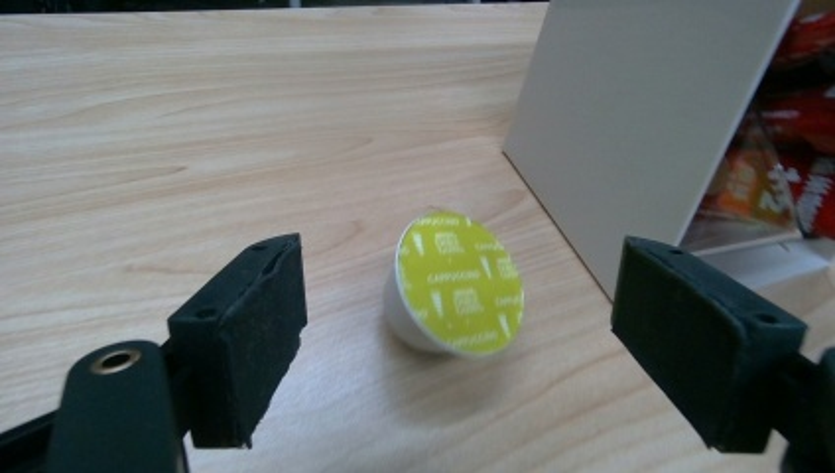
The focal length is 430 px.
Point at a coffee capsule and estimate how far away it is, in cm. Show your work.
Position in the image: (453, 284)
Opposite edges: (389, 274), (520, 293)
Size in the image = √((520 - 389)² + (293 - 274)²) = 132 px
True size ≈ 5.0 cm
Distance from the camera = focal length · true size / size in the image = 430 · 5.0 / 132 = 16.3 cm
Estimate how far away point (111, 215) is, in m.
0.188
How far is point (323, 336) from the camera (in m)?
0.165
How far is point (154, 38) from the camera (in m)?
0.286
